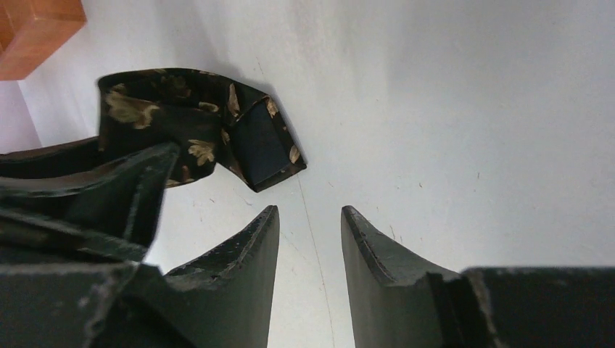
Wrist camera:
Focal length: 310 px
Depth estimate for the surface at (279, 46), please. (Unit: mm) 207
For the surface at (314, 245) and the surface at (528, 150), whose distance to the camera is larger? surface at (314, 245)
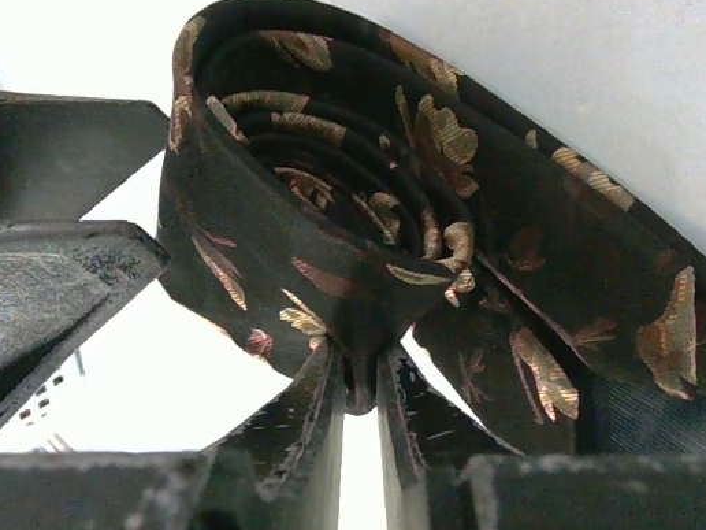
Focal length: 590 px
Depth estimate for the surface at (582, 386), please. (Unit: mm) 132
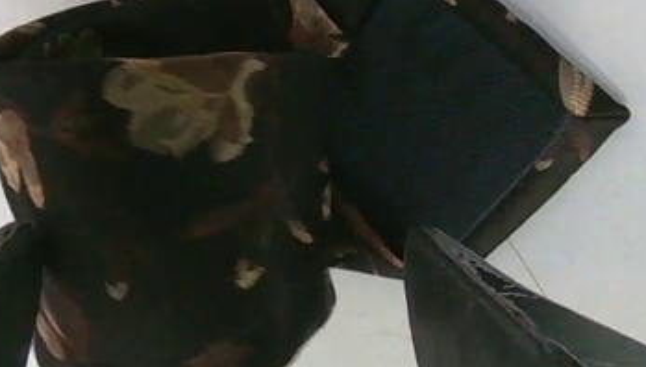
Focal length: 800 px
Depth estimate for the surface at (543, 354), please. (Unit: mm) 90
